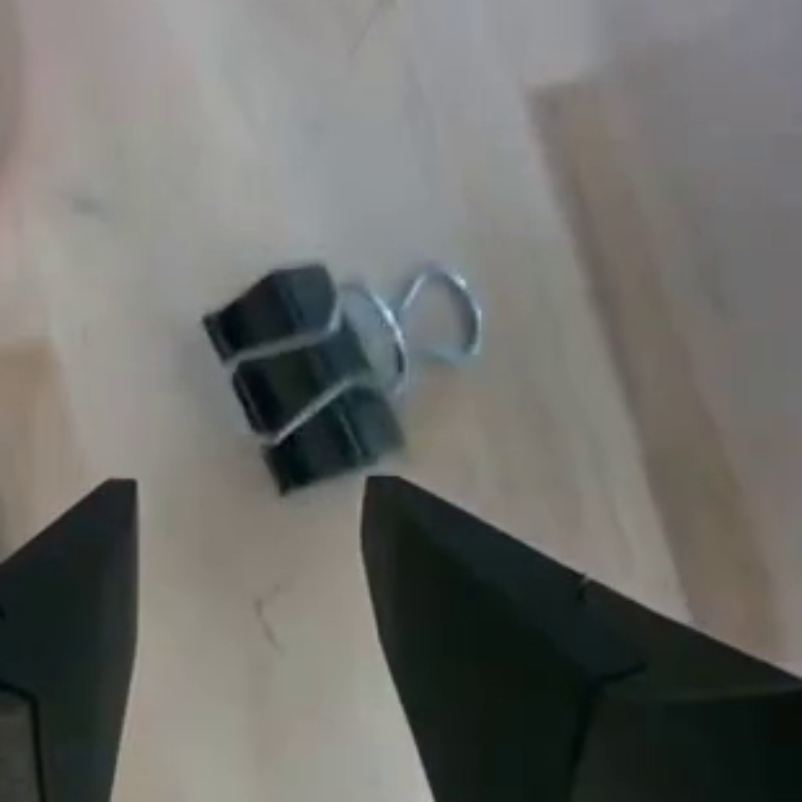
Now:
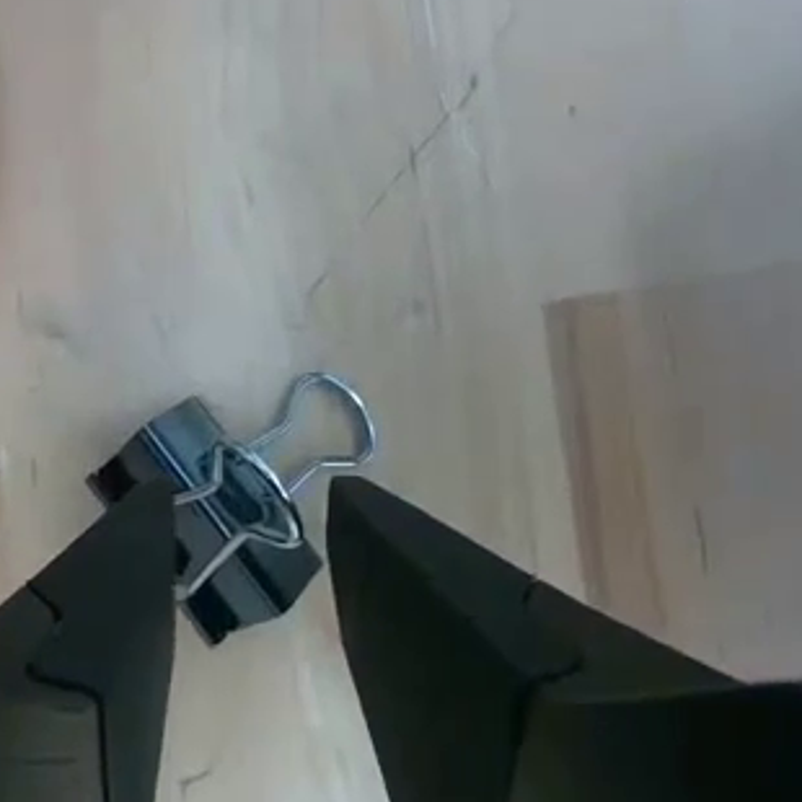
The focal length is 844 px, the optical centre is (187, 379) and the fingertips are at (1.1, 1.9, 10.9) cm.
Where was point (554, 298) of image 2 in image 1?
[532, 84]
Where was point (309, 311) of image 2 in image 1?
[311, 143]
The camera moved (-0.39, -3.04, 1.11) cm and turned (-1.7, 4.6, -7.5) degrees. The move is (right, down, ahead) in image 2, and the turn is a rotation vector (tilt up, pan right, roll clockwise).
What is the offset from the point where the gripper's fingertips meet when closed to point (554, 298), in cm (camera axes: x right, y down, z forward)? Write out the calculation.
Same point in image 1: (532, 84)
Lens distortion: small
Corrected for the turn = (532, 84) rotated by (1.7, -4.6, 7.5) degrees = (494, 108)
Disparity in y = 108 - 298 = -190 px
Pixels from centre = 108 - 379 = -271 px
Depth = (focal length * move down - pixels from centre * move ahead) / disparity = (844 * (-3.04) - (-271) * 1.11) / (-190) = (-2565.76 - (-300.81)) / (-190) = -2264.95 / (-190) = 11.9 cm
Right of the camera = (x - centre x) * depth / focal length = (554 - 187) * 11.9 / 844 = 5.2 cm
Down from the camera = (y - centre y) * depth / focal length = (298 - 379) * 11.9 / 844 = -1.1 cm
From the fingertips = (right, down, depth) - fingertips = (5.2, -1.1, 11.9) - (1.1, 1.9, 10.9) = (4.1, -3.0, 1.0) cm
Between the fingers? no
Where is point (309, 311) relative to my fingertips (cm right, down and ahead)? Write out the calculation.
Same point in image 1: (311, 143)
Lens distortion: small
Corrected for the turn = (311, 143) rotated by (1.7, -4.6, 7.5) degrees = (275, 132)
Disparity in y = 132 - 311 = -179 px
Pixels from centre = 132 - 379 = -247 px
Depth = (focal length * move down - pixels from centre * move ahead) / disparity = (844 * (-3.04) - (-247) * 1.11) / (-179) = (-2565.76 - (-274.17)) / (-179) = -2291.59 / (-179) = 12.8 cm
Right of the camera = (x - centre x) * depth / focal length = (309 - 187) * 12.8 / 844 = 1.9 cm
Down from the camera = (y - centre y) * depth / focal length = (311 - 379) * 12.8 / 844 = -1.0 cm
From the fingertips = (right, down, depth) - fingertips = (1.9, -1.0, 12.8) - (1.1, 1.9, 10.9) = (0.8, -2.9, 1.9) cm
Between the fingers? no
